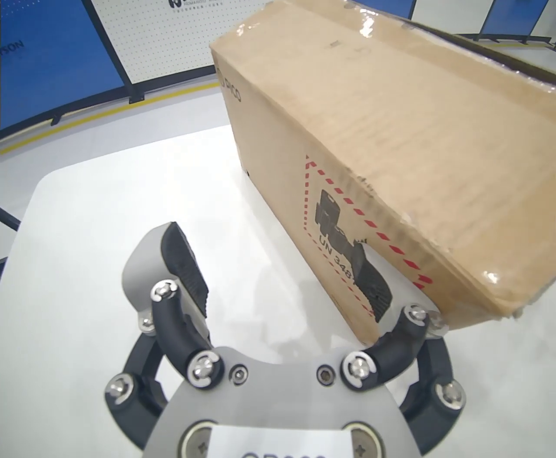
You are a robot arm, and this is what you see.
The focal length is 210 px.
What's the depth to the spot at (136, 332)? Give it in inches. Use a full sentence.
The distance from the camera to the spot at (136, 332) is 8.5 inches.
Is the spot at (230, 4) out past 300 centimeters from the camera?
No.
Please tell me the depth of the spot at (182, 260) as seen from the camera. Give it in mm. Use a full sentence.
The distance between the lens and the spot at (182, 260) is 103 millimeters.
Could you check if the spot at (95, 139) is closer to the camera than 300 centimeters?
Yes.
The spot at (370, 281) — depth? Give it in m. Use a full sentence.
The depth of the spot at (370, 281) is 0.100 meters.
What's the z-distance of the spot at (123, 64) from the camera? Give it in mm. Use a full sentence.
The estimated depth of the spot at (123, 64) from the camera is 1663 millimeters.
